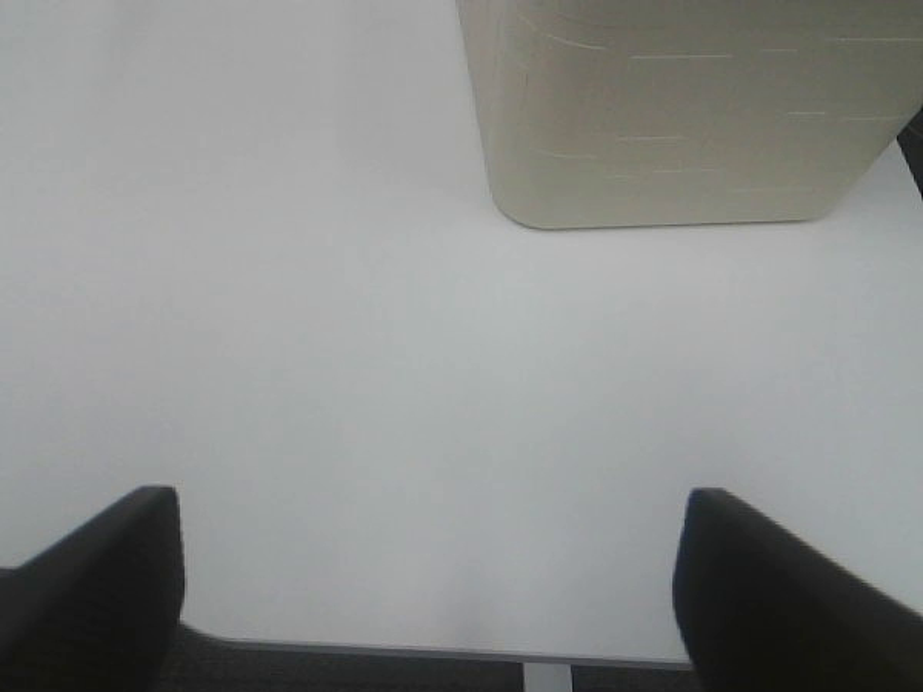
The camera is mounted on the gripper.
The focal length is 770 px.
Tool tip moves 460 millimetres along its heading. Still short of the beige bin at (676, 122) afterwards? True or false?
false
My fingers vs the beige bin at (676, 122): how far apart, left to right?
12.4 centimetres to the right
